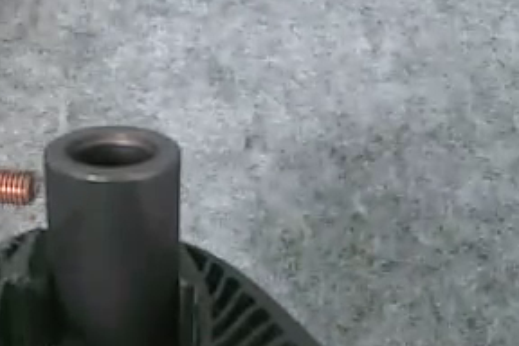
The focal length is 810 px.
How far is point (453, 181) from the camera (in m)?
0.238
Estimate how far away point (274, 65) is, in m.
0.260
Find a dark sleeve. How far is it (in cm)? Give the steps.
Pixel: (112, 233)
Edge pixels: (47, 264), (179, 264)
Span in the image = 179 - 47 = 132 px
Physical span ≈ 2.0 cm
Distance = focal length * physical span / span in the image = 810 * 2.0 / 132 = 12.3 cm
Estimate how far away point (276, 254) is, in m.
0.234
